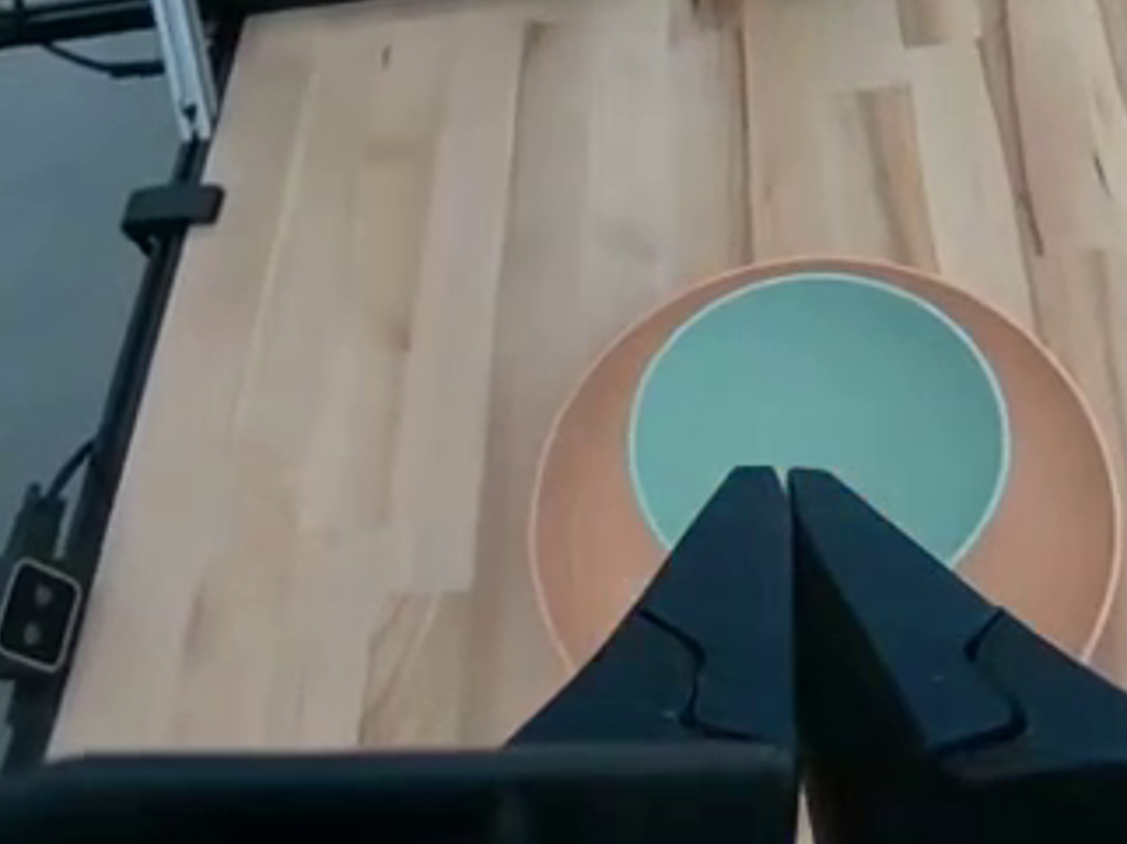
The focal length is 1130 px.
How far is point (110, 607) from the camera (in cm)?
54.5
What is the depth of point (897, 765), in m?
0.07
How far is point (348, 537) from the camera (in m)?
0.55
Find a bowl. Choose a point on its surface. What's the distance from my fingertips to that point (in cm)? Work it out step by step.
Where the fingertips would meet: pixel (798, 513), depth: about 10.9 cm
Bowl: pixel (834, 365), depth: about 48.7 cm
Ahead = object depth - fingertip depth = 48.7 - 10.9 = 37.8 cm
Right of the fingertips: about 5.2 cm
Down from the fingertips: about 0.1 cm
Straight-line distance = sqrt(ahead^2 + right^2 + down^2) = sqrt(37.8^2 + 5.2^2 + 0.1^2) = 38.2 cm
